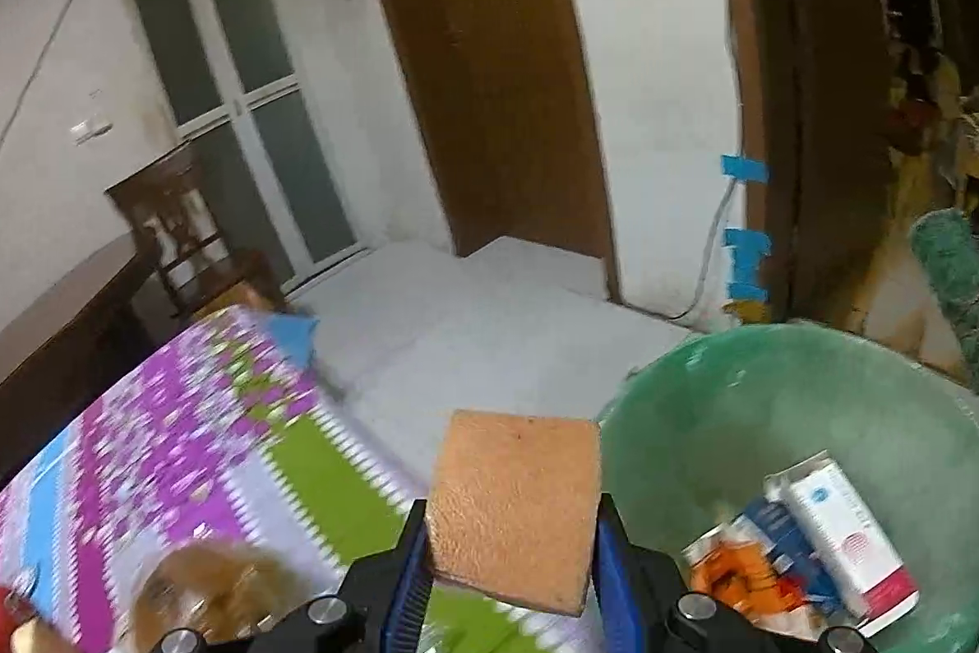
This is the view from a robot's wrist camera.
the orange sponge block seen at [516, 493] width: 3.7 centimetres
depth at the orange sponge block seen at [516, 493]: 10.9 centimetres
